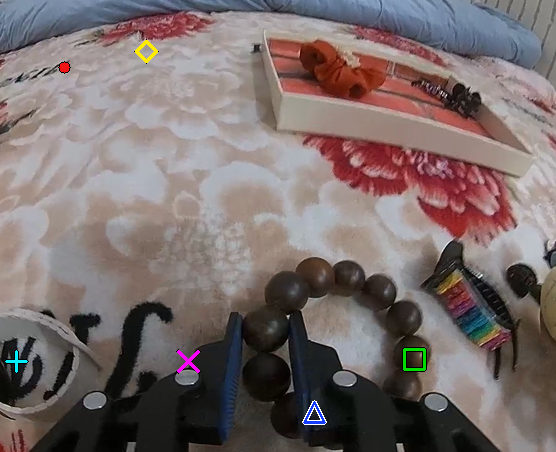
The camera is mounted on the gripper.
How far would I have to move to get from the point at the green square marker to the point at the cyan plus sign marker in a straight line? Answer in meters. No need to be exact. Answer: 0.20 m
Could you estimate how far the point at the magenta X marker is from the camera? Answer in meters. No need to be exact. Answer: 0.12 m
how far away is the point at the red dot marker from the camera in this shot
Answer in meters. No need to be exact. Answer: 0.34 m
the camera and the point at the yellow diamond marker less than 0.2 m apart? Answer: No
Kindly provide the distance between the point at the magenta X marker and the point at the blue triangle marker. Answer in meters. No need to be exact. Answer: 0.07 m
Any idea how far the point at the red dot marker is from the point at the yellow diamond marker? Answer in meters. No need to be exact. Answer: 0.14 m
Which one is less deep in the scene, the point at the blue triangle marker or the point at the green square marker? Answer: The point at the blue triangle marker
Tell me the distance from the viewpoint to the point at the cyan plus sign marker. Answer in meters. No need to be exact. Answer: 0.10 m
